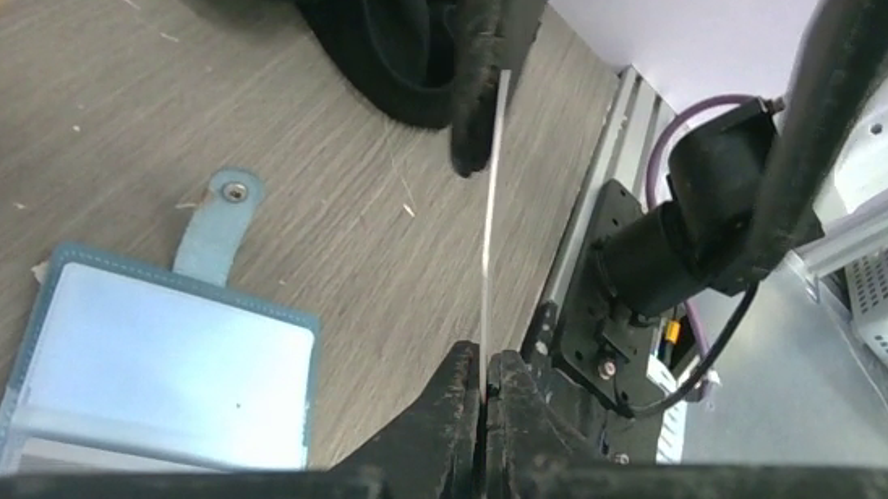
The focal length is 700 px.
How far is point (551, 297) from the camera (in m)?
0.439
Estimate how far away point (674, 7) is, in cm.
66.1
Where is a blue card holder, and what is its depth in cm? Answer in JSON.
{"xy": [161, 383], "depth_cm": 24.3}
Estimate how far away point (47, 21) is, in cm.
29.4
